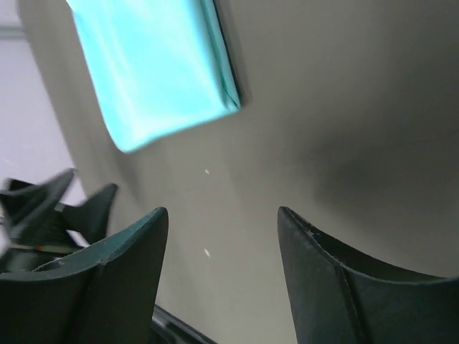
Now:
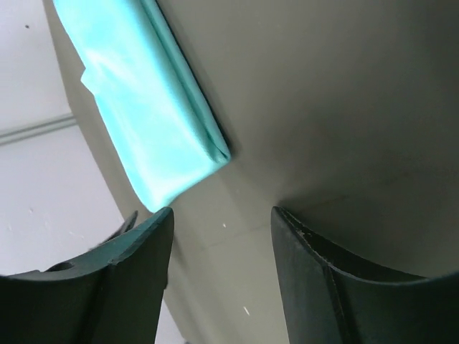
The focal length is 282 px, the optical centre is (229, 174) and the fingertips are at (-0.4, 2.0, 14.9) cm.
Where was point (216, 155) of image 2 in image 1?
[228, 103]
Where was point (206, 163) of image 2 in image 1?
[215, 108]
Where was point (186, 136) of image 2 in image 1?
[200, 78]
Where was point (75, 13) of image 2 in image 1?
out of view
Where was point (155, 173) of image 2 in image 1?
[144, 110]
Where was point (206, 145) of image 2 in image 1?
[220, 92]
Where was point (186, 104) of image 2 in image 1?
[208, 45]
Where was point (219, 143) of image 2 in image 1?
[232, 91]
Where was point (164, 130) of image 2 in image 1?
[171, 68]
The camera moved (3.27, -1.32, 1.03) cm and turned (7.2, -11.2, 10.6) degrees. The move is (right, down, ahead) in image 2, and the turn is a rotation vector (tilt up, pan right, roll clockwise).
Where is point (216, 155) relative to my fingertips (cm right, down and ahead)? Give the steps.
Same point in image 1: (228, 103)
Lens distortion: small
Corrected for the turn = (228, 103) rotated by (-7.2, 11.2, -10.6) degrees = (273, 135)
Shift in x = 273 - 216 = 57 px
Pixels from centre = 273 - 229 = 44 px
Depth = (focal length * move right - pixels from centre * move ahead) / shift = (282 * 3.27 - 44 * 1.03) / 57 = (922.14 - 45.32) / 57 = 876.82 / 57 = 15.4 cm
Right of the camera = (x - centre x) * depth / focal length = (216 - 229) * 15.4 / 282 = -0.7 cm
Down from the camera = (y - centre y) * depth / focal length = (155 - 174) * 15.4 / 282 = -1.0 cm
Offset = (right, down, depth) - fingertips = (-0.7, -1.0, 15.4) - (-0.4, 2.0, 14.9) = (-0.3, -3.0, 0.5) cm
Between the fingers? no
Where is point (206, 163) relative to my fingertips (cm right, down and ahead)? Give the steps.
Same point in image 1: (215, 108)
Lens distortion: small
Corrected for the turn = (215, 108) rotated by (-7.2, 11.2, -10.6) degrees = (261, 143)
Shift in x = 261 - 206 = 55 px
Pixels from centre = 261 - 229 = 32 px
Depth = (focal length * move right - pixels from centre * move ahead) / shift = (282 * 3.27 - 32 * 1.03) / 55 = (922.14 - 32.96) / 55 = 889.18 / 55 = 16.2 cm
Right of the camera = (x - centre x) * depth / focal length = (206 - 229) * 16.2 / 282 = -1.3 cm
Down from the camera = (y - centre y) * depth / focal length = (163 - 174) * 16.2 / 282 = -0.6 cm
Offset = (right, down, depth) - fingertips = (-1.3, -0.6, 16.2) - (-0.4, 2.0, 14.9) = (-0.9, -2.6, 1.3) cm
Between the fingers? no
